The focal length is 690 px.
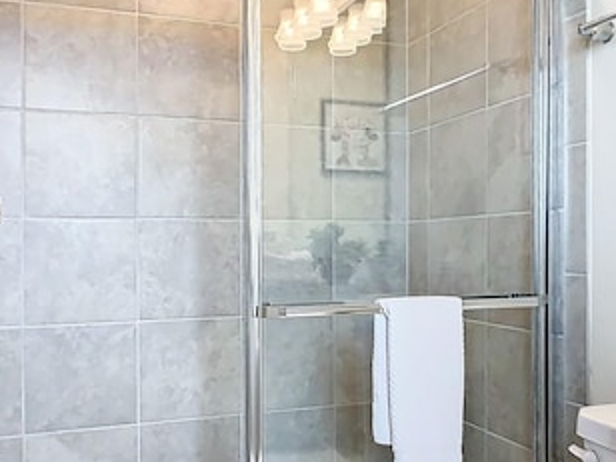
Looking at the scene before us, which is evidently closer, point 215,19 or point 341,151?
point 341,151

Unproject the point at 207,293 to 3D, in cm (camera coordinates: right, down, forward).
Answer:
(-32, 20, 220)

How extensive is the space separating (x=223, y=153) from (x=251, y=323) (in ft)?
2.91

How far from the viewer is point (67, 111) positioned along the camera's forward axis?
6.85ft

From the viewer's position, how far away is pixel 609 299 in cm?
157

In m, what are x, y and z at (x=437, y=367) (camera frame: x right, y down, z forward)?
(0.30, 0.32, 1.57)

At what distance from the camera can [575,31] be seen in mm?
1703

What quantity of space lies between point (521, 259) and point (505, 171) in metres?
0.23

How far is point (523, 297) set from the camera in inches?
67.2

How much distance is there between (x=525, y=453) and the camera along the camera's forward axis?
5.61 ft

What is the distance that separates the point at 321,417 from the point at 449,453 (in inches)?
12.6

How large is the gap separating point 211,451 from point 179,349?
35 cm

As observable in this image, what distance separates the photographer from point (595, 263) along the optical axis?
1618mm

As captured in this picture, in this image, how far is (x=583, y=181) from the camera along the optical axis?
65.4 inches

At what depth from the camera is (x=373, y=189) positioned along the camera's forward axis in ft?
5.51

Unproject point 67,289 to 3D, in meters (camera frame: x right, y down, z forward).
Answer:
(-0.71, 0.18, 2.06)

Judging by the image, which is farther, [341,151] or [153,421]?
[153,421]

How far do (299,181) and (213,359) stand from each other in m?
0.86

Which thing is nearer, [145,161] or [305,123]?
[305,123]

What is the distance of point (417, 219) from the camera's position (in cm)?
172

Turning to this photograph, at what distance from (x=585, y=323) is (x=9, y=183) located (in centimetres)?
161
